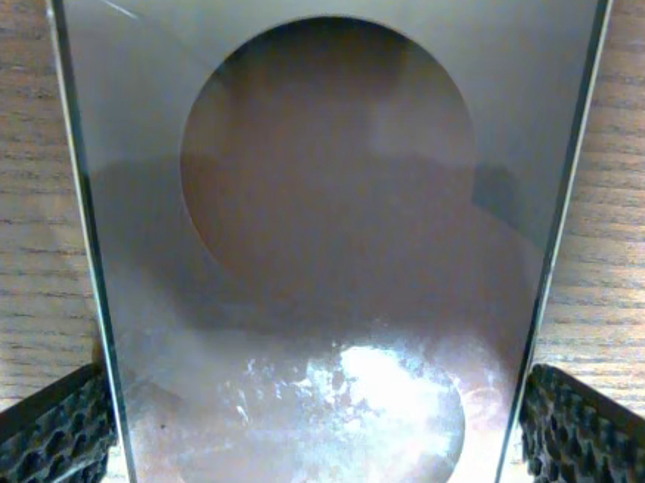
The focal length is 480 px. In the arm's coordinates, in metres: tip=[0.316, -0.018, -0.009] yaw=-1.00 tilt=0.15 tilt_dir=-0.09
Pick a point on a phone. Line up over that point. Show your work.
Phone: pixel (326, 105)
Going straight down, the gripper lands at: (317, 389)
Gap right in the picture ≈ 0.002 m
Gap up in the picture ≈ 0.056 m
Picture right, in the arm's axes = (cos(yaw), sin(yaw)) = (cos(-1.00), sin(-1.00)) = (0.540, -0.841)
Picture up, in the arm's axes = (-sin(yaw), cos(yaw)) = (0.841, 0.540)
Move = gap right * picture right + gap up * picture up = 0.002 * (0.540, -0.841) + 0.056 * (0.841, 0.540) = (0.048, 0.029) m
New position = tip + move = (0.316, -0.018) + (0.048, 0.029) = (0.364, 0.011) m
Length of the move = sqrt(0.048^2 + 0.029^2) = 0.056 m
Lined up before moving (within 0.02 m)? 0.056 >= 0.02, so no
